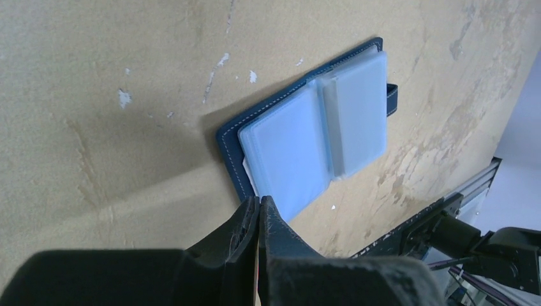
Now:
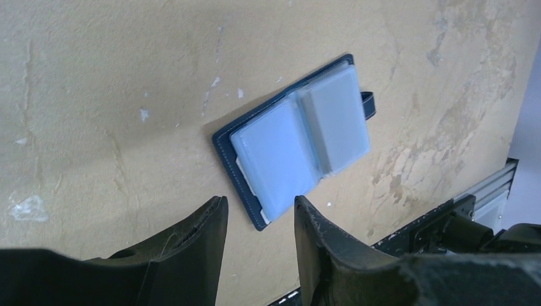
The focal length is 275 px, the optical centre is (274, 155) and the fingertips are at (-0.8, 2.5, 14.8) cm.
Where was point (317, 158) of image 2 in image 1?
[330, 158]
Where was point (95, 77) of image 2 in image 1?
[47, 39]
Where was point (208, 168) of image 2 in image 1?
[206, 170]
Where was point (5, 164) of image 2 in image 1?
out of view
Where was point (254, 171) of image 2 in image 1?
[263, 176]
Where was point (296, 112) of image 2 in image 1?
[315, 104]
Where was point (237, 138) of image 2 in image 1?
[246, 135]
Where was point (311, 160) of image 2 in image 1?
[324, 161]
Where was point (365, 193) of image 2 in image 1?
[369, 194]
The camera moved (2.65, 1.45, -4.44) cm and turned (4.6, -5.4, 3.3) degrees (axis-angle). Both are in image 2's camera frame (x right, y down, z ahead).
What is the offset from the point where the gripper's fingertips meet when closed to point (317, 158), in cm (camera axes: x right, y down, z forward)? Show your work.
Same point in image 1: (330, 158)
Lens distortion: small
With the camera's turn undone = (330, 158) rotated by (-4.6, 5.4, -3.3) degrees = (359, 176)
Disparity in x = 359 - 317 = 42 px
Pixels from centre = 359 - 274 = 85 px
Depth = (focal length * move right - pixels from centre * move ahead) / disparity = (275 * 2.65 - 85 * (-4.44)) / 42 = (728.75 - (-377.4)) / 42 = 1106.15 / 42 = 26.3 cm
Right of the camera = (x - centre x) * depth / focal length = (317 - 274) * 26.3 / 275 = 4.1 cm
Down from the camera = (y - centre y) * depth / focal length = (158 - 155) * 26.3 / 275 = 0.3 cm
From the fingertips = (right, down, depth) - fingertips = (4.1, 0.3, 26.3) - (-0.8, 2.5, 14.8) = (4.9, -2.2, 11.5) cm
If I closed now, would that point be between the fingertips? no
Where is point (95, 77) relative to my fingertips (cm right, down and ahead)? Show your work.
Same point in image 1: (47, 39)
Lens distortion: small
With the camera's turn undone = (47, 39) rotated by (-4.6, 5.4, -3.3) degrees = (88, 82)
Disparity in x = 88 - 95 = -7 px, too small to triangulate
Depth by eye ~ 15.8 cm
Right of the camera ~ -10.4 cm
Down from the camera ~ -4.6 cm
From the fingertips = (right, down, depth) - fingertips = (-10.4, -4.6, 15.8) - (-0.8, 2.5, 14.8) = (-9.6, -7.1, 1.0) cm
If I closed now, would that point be between the fingertips? no
